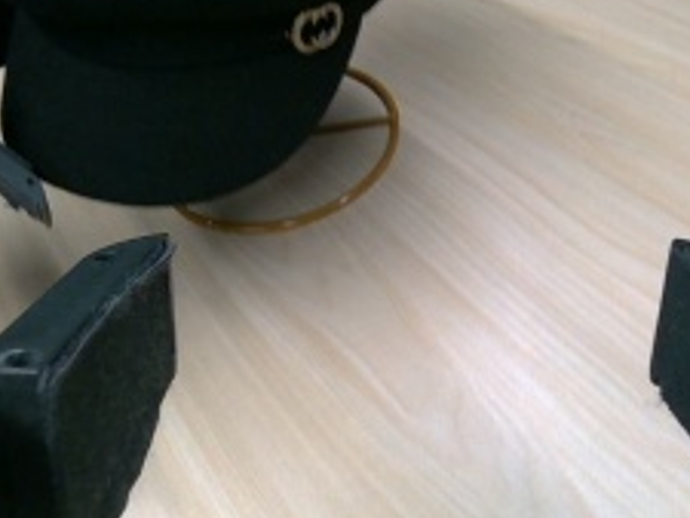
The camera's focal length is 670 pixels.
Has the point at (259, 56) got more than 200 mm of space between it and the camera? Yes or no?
Yes.
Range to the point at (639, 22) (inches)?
Around 17.3 in.
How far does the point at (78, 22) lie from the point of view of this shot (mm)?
Around 242 mm.
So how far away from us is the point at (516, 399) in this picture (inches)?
Around 11.7 in.
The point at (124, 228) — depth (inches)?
Around 16.1 in.
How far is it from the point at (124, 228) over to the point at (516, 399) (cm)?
Around 25.1 cm.
